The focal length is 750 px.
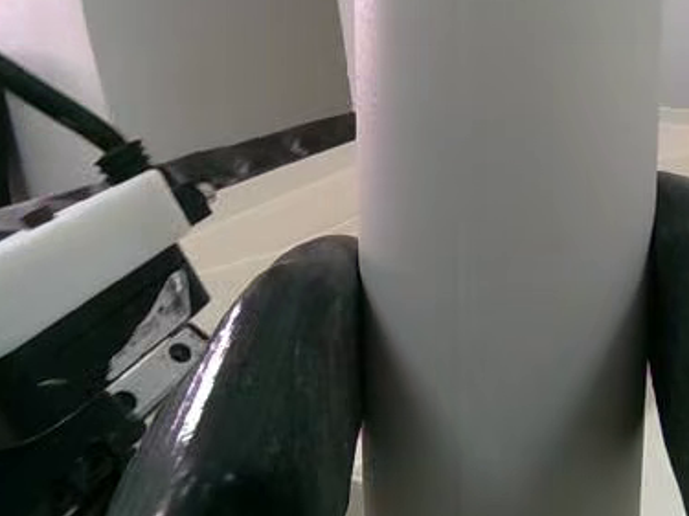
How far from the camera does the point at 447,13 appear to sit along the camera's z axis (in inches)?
2.78

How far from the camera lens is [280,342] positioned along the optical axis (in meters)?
0.070

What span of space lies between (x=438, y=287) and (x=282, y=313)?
1.6 centimetres

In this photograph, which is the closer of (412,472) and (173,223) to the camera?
(412,472)

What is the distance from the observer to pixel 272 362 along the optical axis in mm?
68

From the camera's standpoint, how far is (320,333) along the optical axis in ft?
0.242

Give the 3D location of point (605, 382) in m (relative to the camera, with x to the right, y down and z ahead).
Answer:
(0.027, 0.013, 0.076)

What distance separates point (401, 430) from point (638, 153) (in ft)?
0.127

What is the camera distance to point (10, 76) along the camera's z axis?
160 mm

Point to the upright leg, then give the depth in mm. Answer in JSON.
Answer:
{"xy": [509, 122], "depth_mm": 70}

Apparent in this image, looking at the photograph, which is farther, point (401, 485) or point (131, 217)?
point (131, 217)

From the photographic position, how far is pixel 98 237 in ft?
0.449

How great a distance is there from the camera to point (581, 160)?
71 mm

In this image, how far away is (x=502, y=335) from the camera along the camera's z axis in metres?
0.074

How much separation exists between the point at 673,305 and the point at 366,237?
1.31 inches

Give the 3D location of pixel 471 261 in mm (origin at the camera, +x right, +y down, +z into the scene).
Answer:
(13, 0, 73)

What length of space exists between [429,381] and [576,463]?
1.8cm
